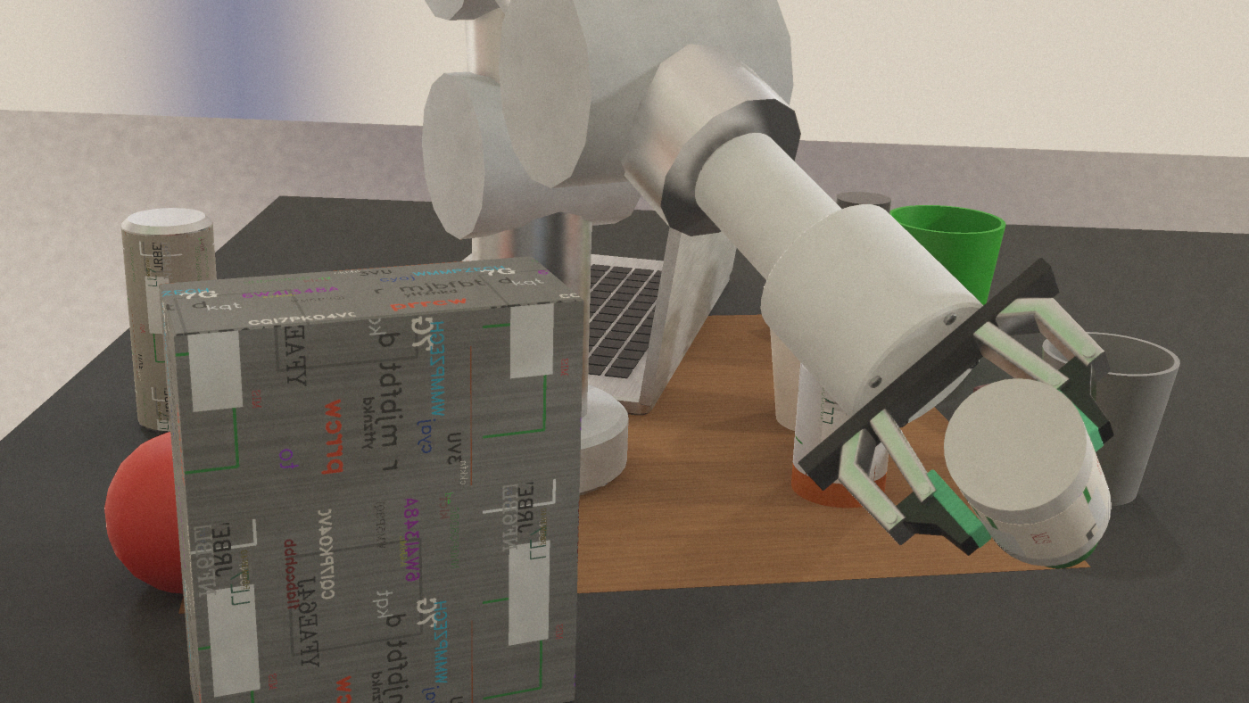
Is it point (755, 587) or the bottle at (1029, 472) that's closer to the camera?
The bottle at (1029, 472).
please estimate depth for point (1080, 695)
A rough figure will do. Say it as you would aloud.
Sixty-four centimetres.
Find the depth of the box at (378, 483). A rough figure will do. Say it as you would aloud.
Fifty-six centimetres.
I'd like to know how much farther point (404, 696) is than point (853, 442) from where the camera is. A rough figure will do. Say it as you would aloud.
Eight centimetres.
Which of these two is further from the camera: point (63, 234), point (557, 258)?
Point (63, 234).
